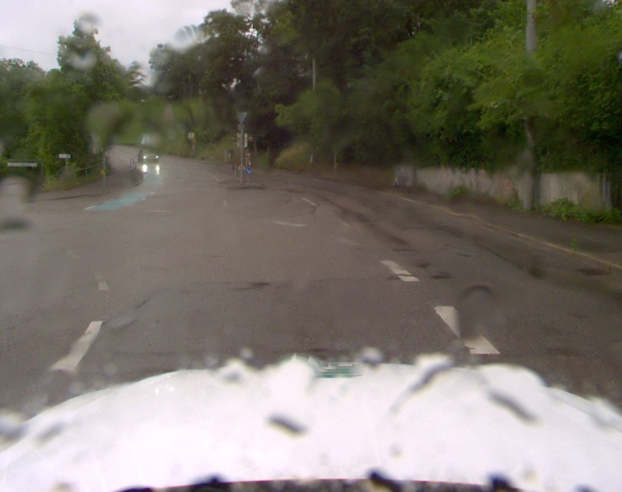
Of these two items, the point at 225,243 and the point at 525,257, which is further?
the point at 225,243

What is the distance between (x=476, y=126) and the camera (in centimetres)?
1835

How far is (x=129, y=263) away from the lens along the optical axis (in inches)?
342

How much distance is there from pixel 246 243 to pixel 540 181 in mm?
9512

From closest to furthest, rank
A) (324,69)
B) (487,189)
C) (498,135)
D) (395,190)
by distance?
(498,135) < (487,189) < (395,190) < (324,69)

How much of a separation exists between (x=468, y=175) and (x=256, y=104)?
3382 centimetres

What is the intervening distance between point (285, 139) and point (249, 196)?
1265 inches

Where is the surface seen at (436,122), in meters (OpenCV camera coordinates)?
(4.76, -4.62, 18.79)

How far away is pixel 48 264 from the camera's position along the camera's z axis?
877cm

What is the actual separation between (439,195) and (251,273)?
14.5m

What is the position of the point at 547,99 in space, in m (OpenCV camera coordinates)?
(6.62, -4.06, 13.76)

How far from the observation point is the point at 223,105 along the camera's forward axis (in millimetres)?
54649

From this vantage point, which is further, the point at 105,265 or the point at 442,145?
the point at 442,145

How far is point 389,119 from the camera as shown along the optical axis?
24963 mm

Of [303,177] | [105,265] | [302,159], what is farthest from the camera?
[302,159]

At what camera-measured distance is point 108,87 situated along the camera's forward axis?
1409 inches

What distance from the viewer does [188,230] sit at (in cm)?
1263

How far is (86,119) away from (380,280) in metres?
32.2

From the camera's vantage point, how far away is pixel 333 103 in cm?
3473

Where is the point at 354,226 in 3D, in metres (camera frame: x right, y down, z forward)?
(1.10, -0.53, 12.93)

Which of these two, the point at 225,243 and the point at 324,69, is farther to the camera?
the point at 324,69

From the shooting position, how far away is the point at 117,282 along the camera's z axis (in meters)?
7.25

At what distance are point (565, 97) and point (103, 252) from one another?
10.5 metres
